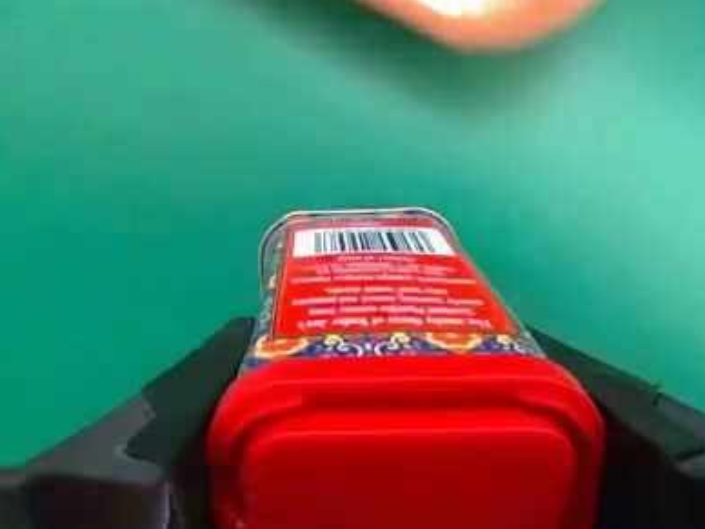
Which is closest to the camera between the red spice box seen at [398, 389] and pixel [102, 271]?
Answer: the red spice box seen at [398, 389]
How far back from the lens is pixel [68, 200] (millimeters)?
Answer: approximately 252 millimeters
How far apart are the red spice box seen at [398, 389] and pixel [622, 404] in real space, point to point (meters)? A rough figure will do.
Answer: approximately 0.03 meters
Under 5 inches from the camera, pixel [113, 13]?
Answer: no
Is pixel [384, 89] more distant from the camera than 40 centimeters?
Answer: no
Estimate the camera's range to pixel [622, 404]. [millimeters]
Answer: approximately 74 millimeters
